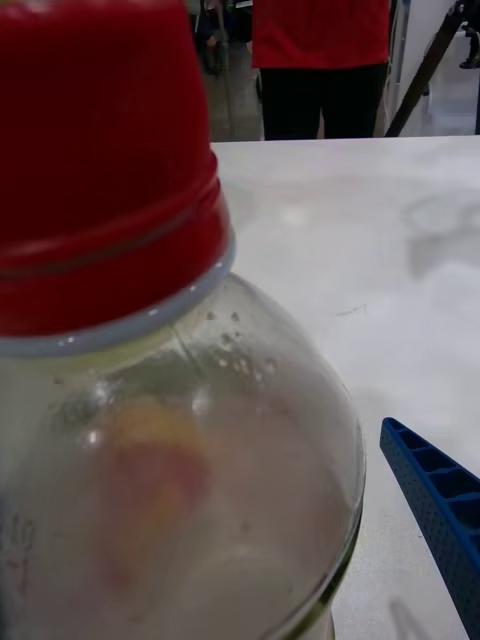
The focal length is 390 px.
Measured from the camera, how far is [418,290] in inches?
12.92

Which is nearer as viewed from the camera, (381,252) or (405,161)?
(381,252)

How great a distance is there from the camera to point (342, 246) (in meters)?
0.397

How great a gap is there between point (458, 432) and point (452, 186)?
14.30 inches

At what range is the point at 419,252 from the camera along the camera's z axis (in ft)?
1.221

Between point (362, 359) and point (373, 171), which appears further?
point (373, 171)

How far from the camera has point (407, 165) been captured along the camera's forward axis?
54.1cm

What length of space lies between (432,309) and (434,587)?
0.651ft

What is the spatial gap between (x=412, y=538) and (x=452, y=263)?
0.832 ft

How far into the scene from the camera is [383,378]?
260 mm

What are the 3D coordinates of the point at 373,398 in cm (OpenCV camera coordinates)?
(8.6, 4.9, 24.9)

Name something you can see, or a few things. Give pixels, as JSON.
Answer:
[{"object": "red cap", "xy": [99, 160]}]

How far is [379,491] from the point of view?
0.666ft

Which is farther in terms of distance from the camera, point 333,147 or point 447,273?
point 333,147

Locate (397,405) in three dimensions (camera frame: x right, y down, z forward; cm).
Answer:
(9.8, 5.2, 24.2)

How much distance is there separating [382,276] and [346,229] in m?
0.094

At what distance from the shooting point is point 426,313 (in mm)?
305

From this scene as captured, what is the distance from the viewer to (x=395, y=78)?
211.3cm
